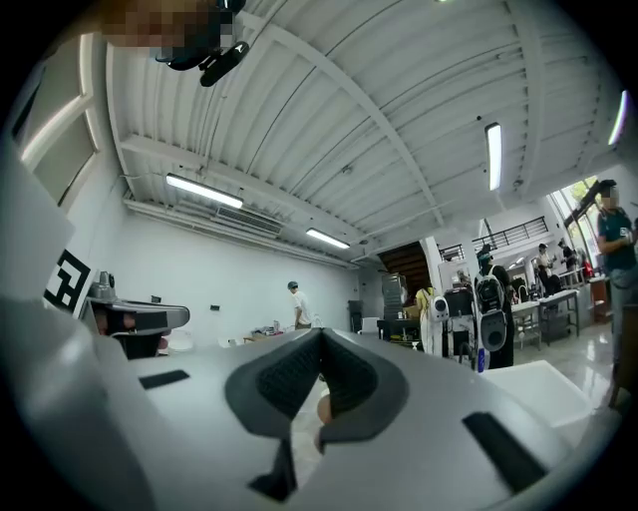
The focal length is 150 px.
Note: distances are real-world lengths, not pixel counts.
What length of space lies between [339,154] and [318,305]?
3709 millimetres

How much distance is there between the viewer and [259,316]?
10.036ft

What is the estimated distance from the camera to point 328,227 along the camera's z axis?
10.997ft

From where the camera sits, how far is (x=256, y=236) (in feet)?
9.984

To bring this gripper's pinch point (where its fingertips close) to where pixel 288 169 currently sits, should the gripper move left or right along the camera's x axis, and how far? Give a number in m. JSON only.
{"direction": "left", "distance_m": 0.461}

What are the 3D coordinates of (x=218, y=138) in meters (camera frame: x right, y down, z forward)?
(-1.254, -1.421, 1.330)

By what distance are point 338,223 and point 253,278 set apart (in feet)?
7.366

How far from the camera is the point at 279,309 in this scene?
11.181 feet

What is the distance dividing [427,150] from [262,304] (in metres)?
4.044

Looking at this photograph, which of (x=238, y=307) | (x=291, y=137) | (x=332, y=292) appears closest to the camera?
(x=291, y=137)

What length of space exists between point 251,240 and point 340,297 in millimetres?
3272

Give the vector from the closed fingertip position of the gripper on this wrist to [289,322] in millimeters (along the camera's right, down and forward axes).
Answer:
(-798, 1603, 3368)

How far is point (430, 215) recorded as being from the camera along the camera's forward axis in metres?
2.807

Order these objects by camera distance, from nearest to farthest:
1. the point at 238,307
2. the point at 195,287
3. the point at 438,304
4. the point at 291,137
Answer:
the point at 291,137 → the point at 438,304 → the point at 195,287 → the point at 238,307

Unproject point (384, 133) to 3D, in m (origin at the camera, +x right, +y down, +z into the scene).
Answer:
(0.707, -1.396, 1.367)

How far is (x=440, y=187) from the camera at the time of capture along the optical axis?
203.9 centimetres

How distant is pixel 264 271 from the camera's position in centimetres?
343.9

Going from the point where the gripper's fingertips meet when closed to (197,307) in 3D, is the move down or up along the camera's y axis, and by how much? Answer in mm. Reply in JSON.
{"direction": "down", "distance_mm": 953}

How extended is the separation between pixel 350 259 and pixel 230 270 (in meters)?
3.659

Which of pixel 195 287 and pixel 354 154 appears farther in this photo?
pixel 195 287

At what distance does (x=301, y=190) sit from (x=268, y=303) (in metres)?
2.551

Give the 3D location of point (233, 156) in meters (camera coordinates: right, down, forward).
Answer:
(-1.175, -1.318, 1.614)

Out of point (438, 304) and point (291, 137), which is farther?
point (438, 304)

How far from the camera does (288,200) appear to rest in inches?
91.50

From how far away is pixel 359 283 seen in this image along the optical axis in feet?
18.765

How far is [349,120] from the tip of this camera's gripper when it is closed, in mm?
1911
